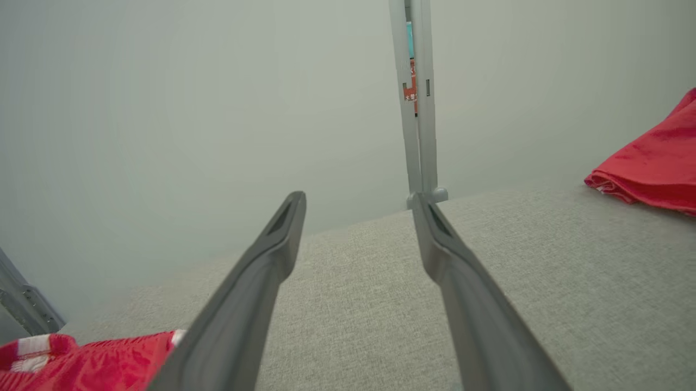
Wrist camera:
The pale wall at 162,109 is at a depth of 50.8 cm.
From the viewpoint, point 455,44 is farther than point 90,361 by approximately 39.0 cm.
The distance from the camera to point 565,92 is 63.1 cm.
